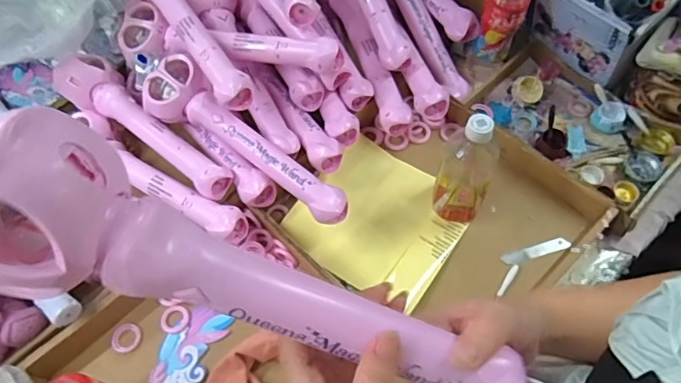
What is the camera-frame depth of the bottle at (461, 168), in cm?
65.7
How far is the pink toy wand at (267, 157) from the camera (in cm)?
68.3
